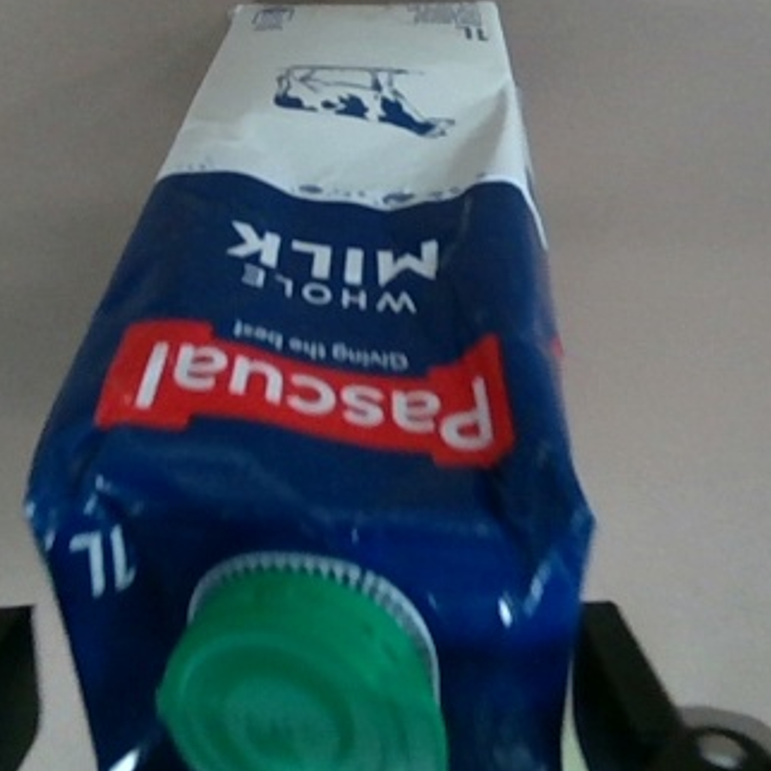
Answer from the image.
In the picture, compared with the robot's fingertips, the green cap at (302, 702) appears lower.
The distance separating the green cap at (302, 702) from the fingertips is 6.1 centimetres.
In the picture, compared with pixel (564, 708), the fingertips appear higher.
